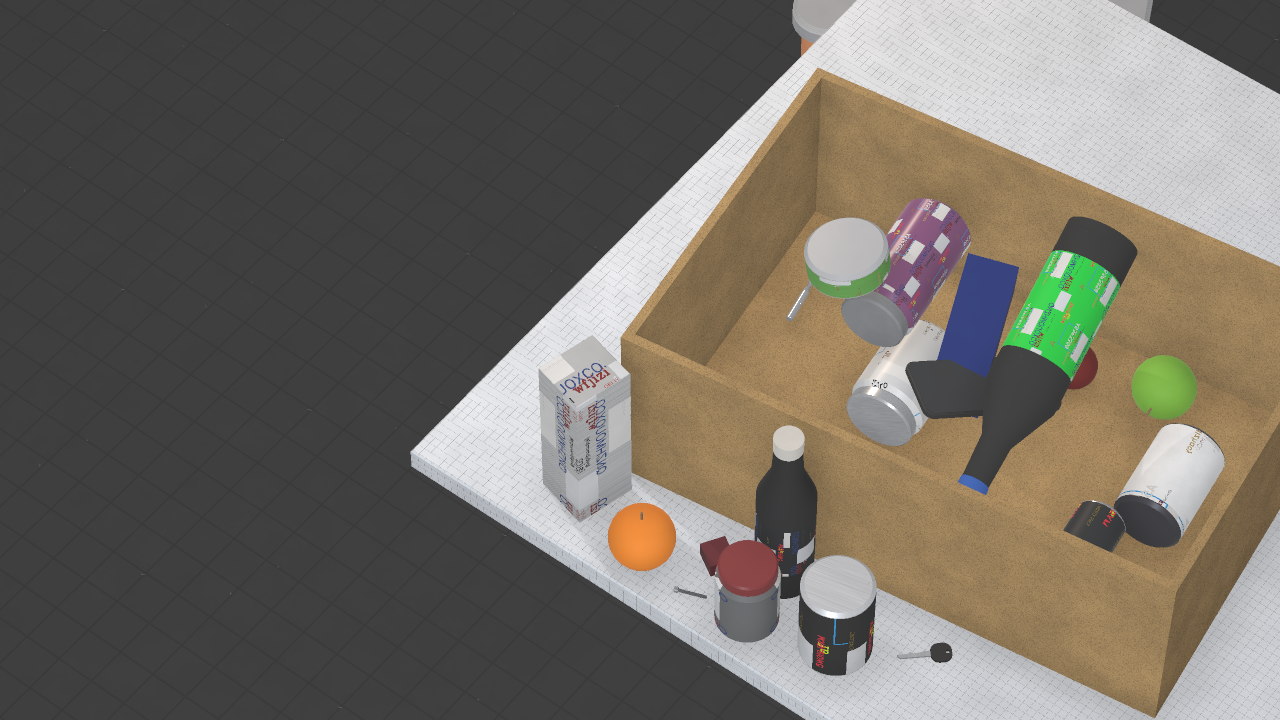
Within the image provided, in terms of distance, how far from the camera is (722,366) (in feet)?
14.644

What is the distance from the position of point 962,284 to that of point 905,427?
0.158m

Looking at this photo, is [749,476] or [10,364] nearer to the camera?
[749,476]

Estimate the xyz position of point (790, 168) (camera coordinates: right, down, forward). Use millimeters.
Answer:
(155, -197, 4445)

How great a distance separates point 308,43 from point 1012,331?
197.3 cm

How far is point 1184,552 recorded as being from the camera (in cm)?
432.1

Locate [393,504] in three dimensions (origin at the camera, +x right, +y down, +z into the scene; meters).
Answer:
(-0.314, 0.184, 5.509)

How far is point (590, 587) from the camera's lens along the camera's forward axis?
213.83 inches

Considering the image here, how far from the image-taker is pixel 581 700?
5.330 metres

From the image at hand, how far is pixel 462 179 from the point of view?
5830 mm

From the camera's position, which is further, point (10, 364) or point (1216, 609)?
point (10, 364)

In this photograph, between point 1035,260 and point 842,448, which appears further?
point 1035,260

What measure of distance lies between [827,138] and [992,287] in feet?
0.920

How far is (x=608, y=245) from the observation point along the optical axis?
576.1 cm

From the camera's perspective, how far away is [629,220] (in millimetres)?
5786

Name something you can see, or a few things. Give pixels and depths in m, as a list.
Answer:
- key (934, 653): 4.250 m
- can (836, 615): 4.152 m

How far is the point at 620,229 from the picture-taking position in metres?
5.777

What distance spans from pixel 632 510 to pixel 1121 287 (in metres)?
0.559
